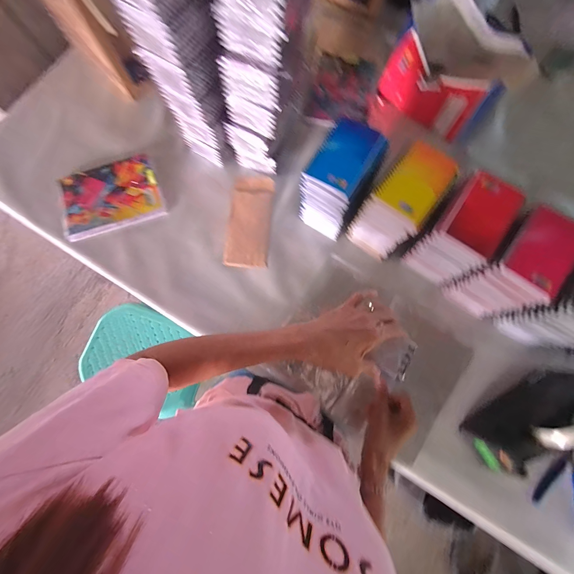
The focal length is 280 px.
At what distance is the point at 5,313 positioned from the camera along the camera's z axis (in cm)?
128.5

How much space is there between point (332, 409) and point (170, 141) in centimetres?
65.8

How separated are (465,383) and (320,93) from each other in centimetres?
66.1

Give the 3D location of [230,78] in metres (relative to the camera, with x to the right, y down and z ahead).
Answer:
(-0.085, -0.317, 0.426)

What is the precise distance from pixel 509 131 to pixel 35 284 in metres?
1.809

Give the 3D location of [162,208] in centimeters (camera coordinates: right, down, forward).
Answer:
(-26.0, -16.3, 58.7)

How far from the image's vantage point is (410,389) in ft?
1.763

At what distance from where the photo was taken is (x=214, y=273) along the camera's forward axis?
564 millimetres

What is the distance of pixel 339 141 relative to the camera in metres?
0.457

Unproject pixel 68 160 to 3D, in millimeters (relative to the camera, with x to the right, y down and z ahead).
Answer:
(-498, -287, 639)

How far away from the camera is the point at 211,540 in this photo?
177mm

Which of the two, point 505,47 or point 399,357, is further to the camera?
point 505,47

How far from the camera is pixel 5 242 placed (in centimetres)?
130.6

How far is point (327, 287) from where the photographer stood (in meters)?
0.559

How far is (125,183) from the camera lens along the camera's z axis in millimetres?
594

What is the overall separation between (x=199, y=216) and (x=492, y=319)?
0.611 m

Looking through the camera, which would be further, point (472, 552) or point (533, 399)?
point (472, 552)

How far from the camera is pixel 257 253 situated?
57.1 cm

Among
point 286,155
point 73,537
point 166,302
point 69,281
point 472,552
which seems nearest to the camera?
point 73,537

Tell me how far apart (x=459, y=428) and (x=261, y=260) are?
1.552ft

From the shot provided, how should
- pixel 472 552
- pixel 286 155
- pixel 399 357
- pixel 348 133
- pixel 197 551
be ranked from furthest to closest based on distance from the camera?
1. pixel 472 552
2. pixel 286 155
3. pixel 348 133
4. pixel 399 357
5. pixel 197 551

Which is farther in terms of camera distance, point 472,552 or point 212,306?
point 472,552

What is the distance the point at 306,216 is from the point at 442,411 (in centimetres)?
45.4
